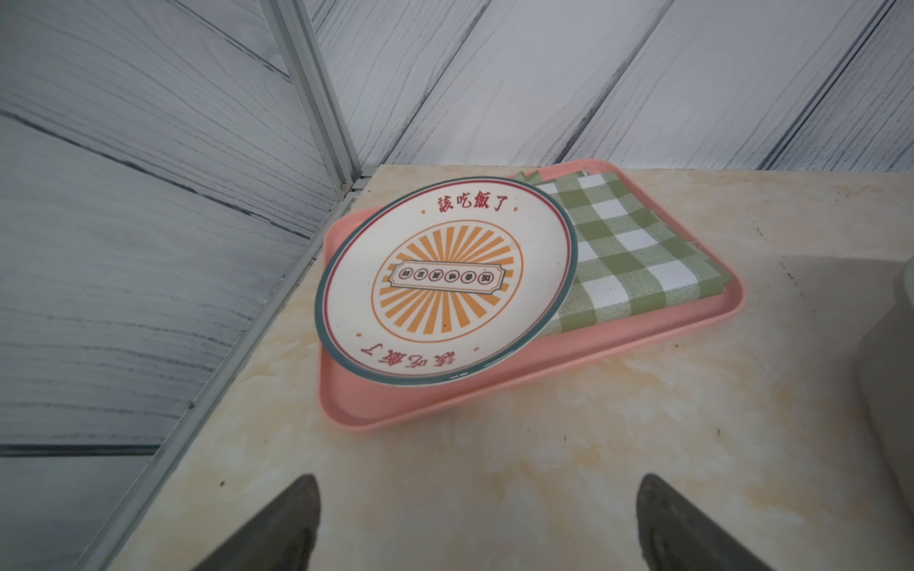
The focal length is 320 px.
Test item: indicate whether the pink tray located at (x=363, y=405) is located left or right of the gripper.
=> Left
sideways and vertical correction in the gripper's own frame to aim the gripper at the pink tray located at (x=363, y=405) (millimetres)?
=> Left 65 mm, down 59 mm
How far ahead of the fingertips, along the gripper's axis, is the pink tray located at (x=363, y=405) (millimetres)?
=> 89 mm
